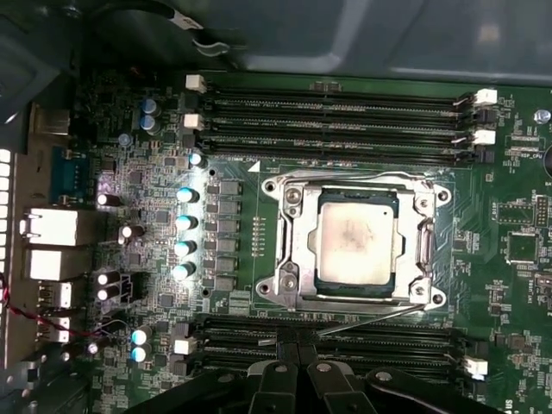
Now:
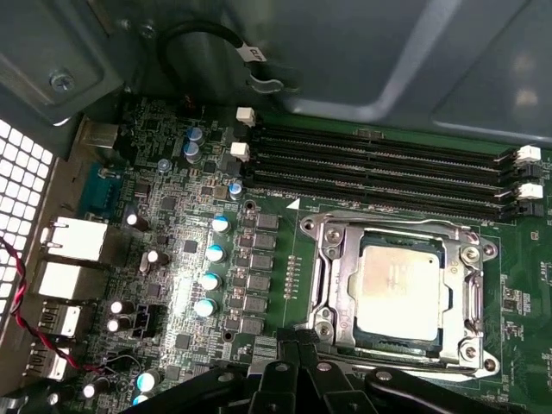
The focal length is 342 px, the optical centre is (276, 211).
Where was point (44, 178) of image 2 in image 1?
[8, 176]
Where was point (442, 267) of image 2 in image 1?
[396, 217]
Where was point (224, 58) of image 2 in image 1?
[162, 26]
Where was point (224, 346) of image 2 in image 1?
[203, 301]
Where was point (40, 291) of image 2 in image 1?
[31, 276]
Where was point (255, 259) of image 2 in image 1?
[221, 224]
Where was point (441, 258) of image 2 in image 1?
[395, 208]
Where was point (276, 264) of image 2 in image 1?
[242, 226]
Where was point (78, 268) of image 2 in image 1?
[60, 253]
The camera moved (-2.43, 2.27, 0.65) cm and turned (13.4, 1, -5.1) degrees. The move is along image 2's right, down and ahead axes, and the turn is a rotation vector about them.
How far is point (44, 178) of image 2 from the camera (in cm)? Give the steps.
Match in image 1: (8, 176)
Lens distortion: small
Without the rotation = (8, 176) rotated by (-13.4, -1, 5.1) degrees = (0, 232)
Parallax in y = 232 - 178 = 54 px
Pixels from centre = 232 - 211 = 21 px
Depth = (focal length · move down - pixels from centre · move ahead) / parallax = (342 · 2.27 - 21 · 0.65) / 54 = (776.34 - 13.65) / 54 = 762.69 / 54 = 14.1 cm
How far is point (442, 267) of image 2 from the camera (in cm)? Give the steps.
Match in image 1: (396, 217)
Lens distortion: small
Without the rotation = (396, 217) rotated by (-13.4, -1, 5.1) degrees = (389, 309)
Parallax in x = 389 - 442 = -53 px
Pixels from centre = 389 - 276 = 113 px
Depth = (focal length · move right - pixels from centre · move ahead) / parallax = (342 · (-2.43) - 113 · 0.65) / (-53) = (-831.06 - 73.45) / (-53) = -904.51 / (-53) = 17.1 cm
